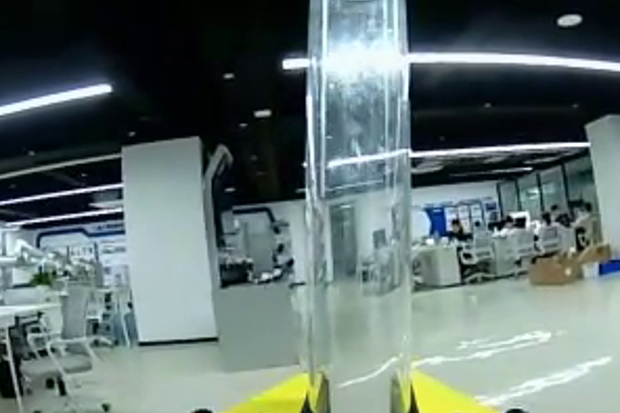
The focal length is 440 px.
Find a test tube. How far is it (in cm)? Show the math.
Location: (355, 40)
Opposite edges: (308, 325), (409, 325)
Span in the image = 409 − 308 = 101 px
Physical span ≈ 2.3 cm
Depth = focal length × physical span / span in the image = 440 × 2.3 / 101 = 10.0 cm
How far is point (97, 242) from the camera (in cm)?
513.7
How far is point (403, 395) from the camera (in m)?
0.101
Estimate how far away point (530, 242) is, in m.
6.108
